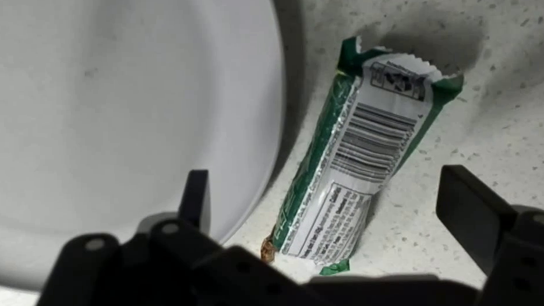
Can you tell how far pixel (518, 302) is from the camera in centimeters? 8.1 cm, roughly.
How far does the camera sit from pixel (43, 194) in centimeters? Roughly 22.5 cm from the viewpoint.
Tell me the distance between the camera and pixel (107, 41). In centimeters, please. Its depth is about 17.9 cm.
Could you tell me how far apart pixel (107, 41) and pixel (43, 194) really are in centimeters? Close to 10.0 cm.
